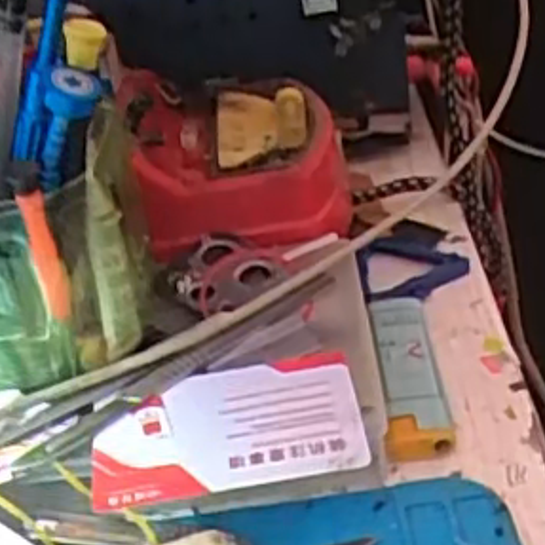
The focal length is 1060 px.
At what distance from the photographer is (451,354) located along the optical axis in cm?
39.5

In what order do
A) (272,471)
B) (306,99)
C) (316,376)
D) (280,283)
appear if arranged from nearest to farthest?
(272,471) < (316,376) < (280,283) < (306,99)

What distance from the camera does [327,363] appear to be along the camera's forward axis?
1.165 ft

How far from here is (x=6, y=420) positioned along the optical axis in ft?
1.119

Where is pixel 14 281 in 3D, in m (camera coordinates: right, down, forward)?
(-0.080, 0.003, 0.330)

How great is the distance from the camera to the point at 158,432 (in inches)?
13.30

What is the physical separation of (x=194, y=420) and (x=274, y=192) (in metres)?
0.105

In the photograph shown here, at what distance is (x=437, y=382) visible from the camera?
374 millimetres

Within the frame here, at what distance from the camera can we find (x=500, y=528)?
0.324 m

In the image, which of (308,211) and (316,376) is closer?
(316,376)

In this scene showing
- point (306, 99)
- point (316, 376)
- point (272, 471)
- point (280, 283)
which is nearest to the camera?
point (272, 471)

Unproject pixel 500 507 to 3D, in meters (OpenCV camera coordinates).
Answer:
(0.071, 0.074, 0.331)

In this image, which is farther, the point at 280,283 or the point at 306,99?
the point at 306,99

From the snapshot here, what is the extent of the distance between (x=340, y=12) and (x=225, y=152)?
0.087 m

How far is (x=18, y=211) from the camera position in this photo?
31.5 cm

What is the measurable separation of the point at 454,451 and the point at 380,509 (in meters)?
0.035

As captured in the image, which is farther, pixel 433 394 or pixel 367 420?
pixel 433 394

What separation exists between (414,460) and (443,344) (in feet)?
0.203

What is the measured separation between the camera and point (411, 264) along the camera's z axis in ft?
1.440

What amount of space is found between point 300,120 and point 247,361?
0.114 metres

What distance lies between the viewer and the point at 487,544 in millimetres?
320

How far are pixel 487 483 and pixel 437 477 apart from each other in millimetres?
16

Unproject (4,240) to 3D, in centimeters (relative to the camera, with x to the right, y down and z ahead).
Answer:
(-8.1, -1.0, 32.0)
